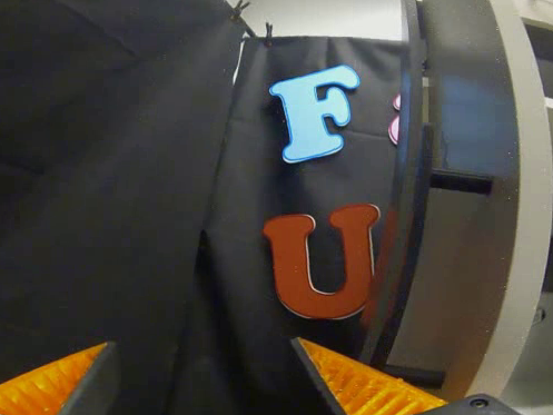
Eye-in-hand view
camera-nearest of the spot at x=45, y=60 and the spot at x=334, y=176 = The spot at x=45, y=60
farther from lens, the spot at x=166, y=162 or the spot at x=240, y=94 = The spot at x=240, y=94
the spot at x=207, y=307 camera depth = 108.5cm
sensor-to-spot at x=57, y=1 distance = 44.7cm
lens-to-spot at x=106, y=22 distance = 58.0cm
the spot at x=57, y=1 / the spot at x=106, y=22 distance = 13.9cm
